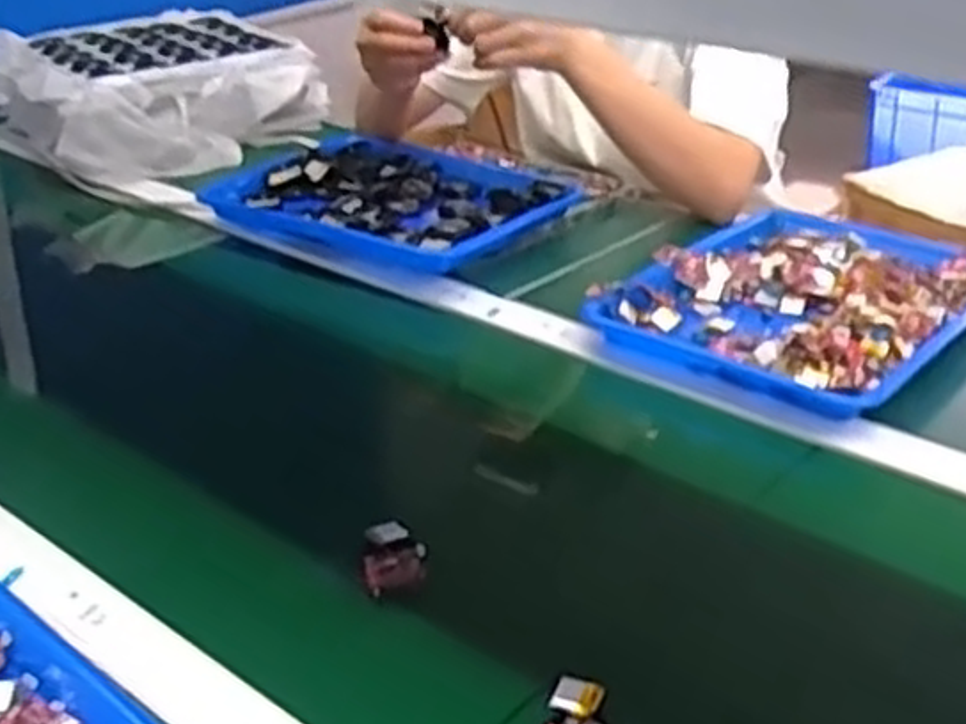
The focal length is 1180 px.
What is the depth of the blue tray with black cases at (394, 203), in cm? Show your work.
Edge pixels: (199, 193), (586, 198)
Physical size ≈ 40.0 cm
Size in pixels = √((586 - 199)² + (198 - 193)²) = 387 px
Distance = focal length · physical size / size in pixels = 1180 · 40.0 / 387 = 122.0 cm
